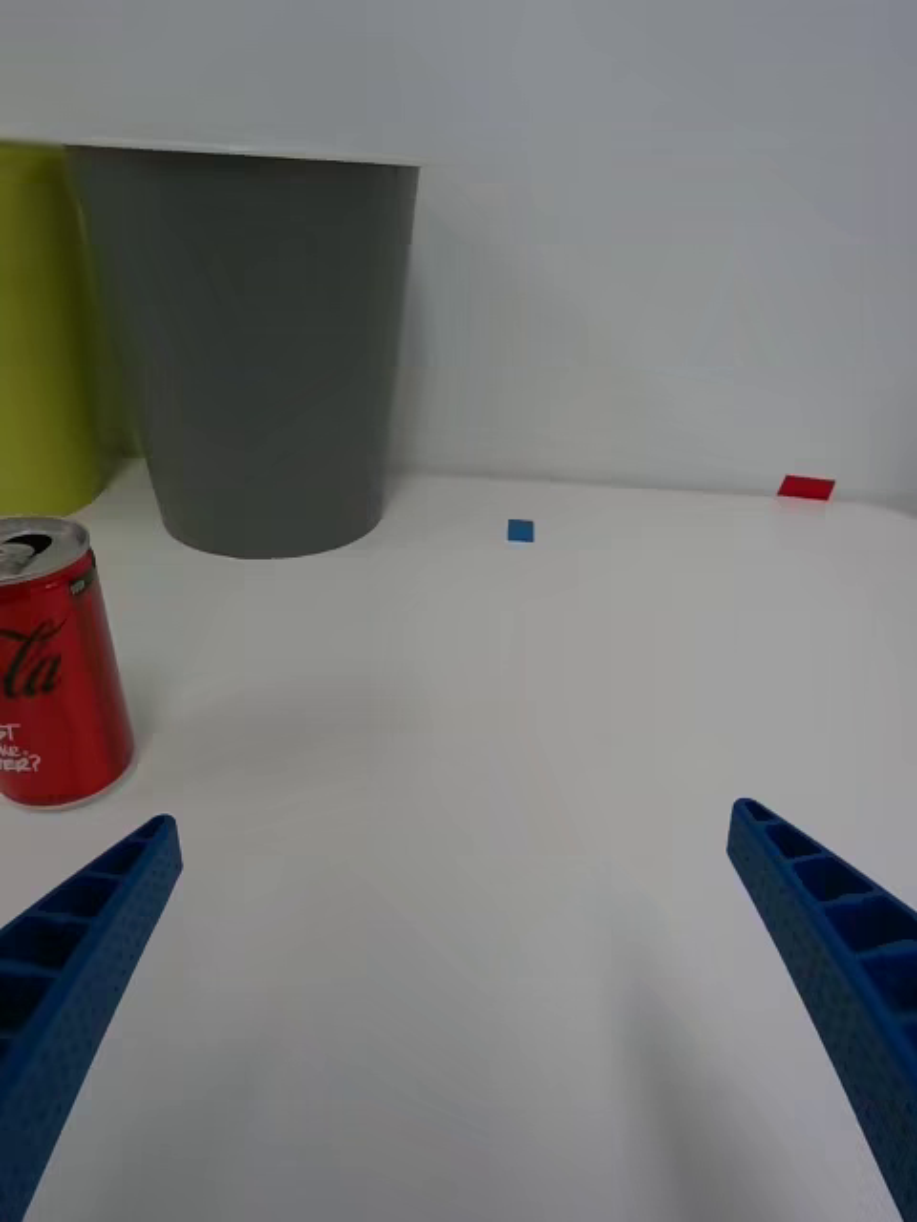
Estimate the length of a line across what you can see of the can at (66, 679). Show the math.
Actual size ≈ 11.0 cm
Edge pixels: (66, 520), (66, 806)
Size in pixels = 806 − 520 = 286 px
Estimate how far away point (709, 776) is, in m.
0.332
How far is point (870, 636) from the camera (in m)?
0.447
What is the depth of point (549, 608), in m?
0.454
